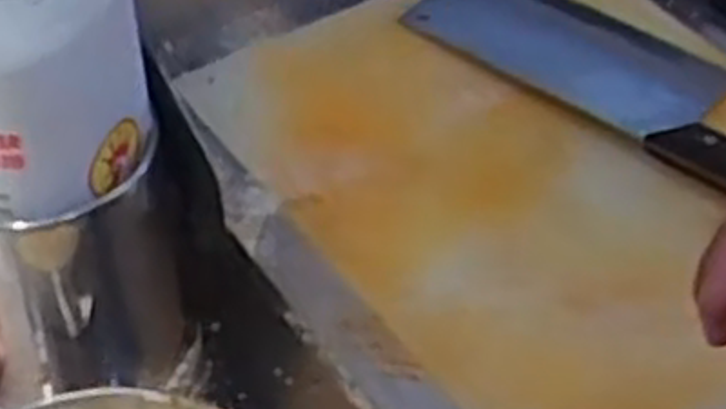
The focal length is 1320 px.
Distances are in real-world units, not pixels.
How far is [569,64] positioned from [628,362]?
209mm

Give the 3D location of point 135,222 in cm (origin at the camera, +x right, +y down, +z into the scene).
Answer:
(-12.4, 1.0, 71.6)

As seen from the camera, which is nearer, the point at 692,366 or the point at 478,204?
the point at 692,366

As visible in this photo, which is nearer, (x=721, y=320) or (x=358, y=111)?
(x=721, y=320)

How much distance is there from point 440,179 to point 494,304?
95mm

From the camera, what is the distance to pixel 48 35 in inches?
22.70

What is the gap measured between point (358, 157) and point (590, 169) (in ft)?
0.399

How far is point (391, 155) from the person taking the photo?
70.8cm

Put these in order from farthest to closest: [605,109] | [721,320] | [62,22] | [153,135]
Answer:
[605,109] > [153,135] > [62,22] > [721,320]

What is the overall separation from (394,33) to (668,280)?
22.9cm

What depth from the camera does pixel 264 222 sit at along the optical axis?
674mm

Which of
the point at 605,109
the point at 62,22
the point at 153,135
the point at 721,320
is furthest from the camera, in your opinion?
the point at 605,109

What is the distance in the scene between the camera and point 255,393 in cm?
75.2

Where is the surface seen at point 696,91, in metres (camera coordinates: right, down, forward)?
(0.181, -0.061, 0.729)

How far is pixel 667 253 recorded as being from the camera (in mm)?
653

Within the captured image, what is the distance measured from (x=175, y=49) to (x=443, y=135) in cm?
16.7

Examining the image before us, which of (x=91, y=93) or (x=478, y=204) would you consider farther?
(x=478, y=204)

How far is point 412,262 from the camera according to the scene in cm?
65.5

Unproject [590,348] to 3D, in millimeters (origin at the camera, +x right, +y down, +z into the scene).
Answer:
(105, 66, 612)

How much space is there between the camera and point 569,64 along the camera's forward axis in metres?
0.751

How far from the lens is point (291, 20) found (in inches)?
32.09

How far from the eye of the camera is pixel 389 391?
595 millimetres

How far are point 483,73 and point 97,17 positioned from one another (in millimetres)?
240
